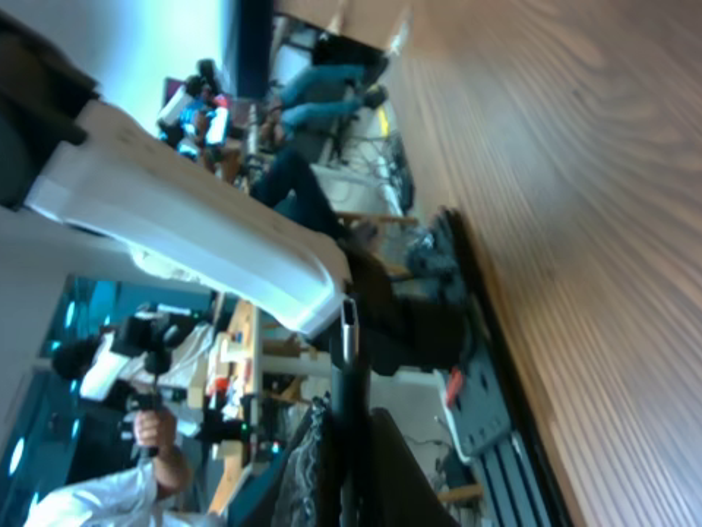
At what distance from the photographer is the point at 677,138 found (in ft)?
0.950

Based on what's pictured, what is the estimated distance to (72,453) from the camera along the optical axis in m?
4.457

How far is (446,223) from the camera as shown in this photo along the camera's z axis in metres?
0.499

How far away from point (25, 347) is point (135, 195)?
5.394 m

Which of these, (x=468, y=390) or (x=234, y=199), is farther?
(x=468, y=390)

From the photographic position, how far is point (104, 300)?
16.020 feet

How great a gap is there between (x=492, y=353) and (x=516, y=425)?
0.202 ft

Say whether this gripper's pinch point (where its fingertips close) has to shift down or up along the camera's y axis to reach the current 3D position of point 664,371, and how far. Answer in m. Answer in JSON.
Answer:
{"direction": "down", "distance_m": 0.029}

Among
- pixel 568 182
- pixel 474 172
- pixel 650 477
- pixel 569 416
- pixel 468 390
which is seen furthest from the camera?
pixel 474 172

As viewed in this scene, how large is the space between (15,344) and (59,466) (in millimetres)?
1234

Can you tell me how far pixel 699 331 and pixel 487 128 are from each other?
300 mm

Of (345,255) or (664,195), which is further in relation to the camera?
(345,255)

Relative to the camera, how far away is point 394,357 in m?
0.364

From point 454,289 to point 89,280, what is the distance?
17.204ft

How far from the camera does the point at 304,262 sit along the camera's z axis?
1.038ft

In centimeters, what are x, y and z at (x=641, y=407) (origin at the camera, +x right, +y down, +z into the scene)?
(17.6, 8.7, 28.1)

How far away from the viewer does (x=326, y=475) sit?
0.068 m

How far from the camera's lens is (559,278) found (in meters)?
0.362

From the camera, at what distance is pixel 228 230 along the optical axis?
11.41 inches

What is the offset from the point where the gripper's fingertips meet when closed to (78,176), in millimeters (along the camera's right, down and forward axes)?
(-143, -79, 153)

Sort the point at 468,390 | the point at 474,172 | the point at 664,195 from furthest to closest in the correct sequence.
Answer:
the point at 474,172 > the point at 468,390 > the point at 664,195

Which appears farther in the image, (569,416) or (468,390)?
(468,390)

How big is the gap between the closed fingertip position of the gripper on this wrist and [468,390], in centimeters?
33.5

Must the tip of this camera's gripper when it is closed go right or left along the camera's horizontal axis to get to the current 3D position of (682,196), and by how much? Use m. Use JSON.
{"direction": "right", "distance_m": 0.198}

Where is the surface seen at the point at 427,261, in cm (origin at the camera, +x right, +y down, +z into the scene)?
(8.1, -0.2, 49.9)

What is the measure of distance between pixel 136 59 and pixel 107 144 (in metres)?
3.938

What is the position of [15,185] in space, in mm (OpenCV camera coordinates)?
(-162, -38, 232)
